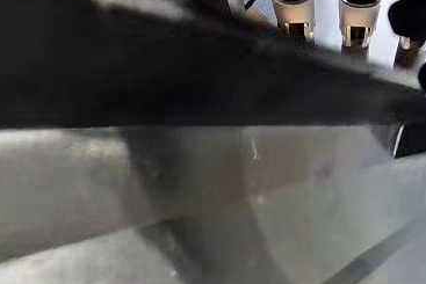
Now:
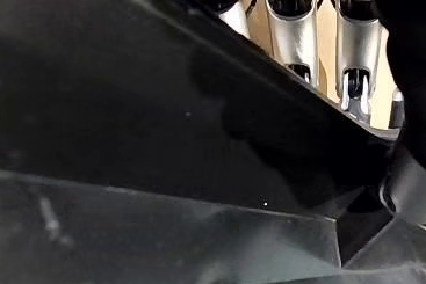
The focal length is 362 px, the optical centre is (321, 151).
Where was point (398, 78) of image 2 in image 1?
on the gripper
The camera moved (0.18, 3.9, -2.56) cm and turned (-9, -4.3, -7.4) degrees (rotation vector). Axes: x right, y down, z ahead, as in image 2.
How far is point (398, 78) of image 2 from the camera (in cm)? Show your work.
Match in image 1: it moves with the camera, so can't triangulate
Depth by eye: about 7.0 cm
